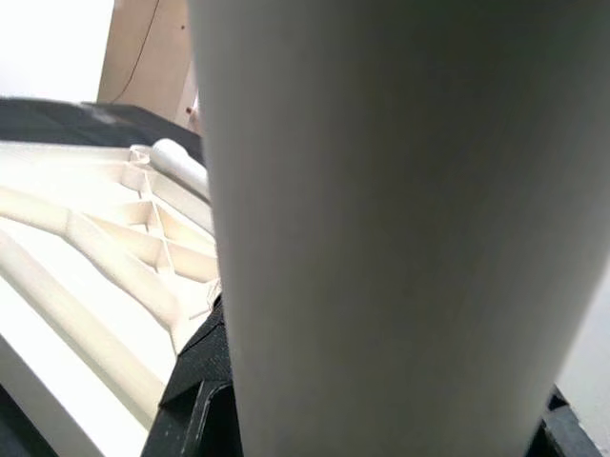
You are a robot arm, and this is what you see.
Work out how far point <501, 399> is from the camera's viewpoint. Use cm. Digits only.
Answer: 5.5
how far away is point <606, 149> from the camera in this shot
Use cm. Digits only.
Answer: 4.2
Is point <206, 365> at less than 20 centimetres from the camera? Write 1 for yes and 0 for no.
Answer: 1
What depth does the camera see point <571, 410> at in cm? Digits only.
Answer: 6.4
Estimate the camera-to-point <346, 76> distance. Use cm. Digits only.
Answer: 4.0
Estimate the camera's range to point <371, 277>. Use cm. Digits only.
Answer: 4.6
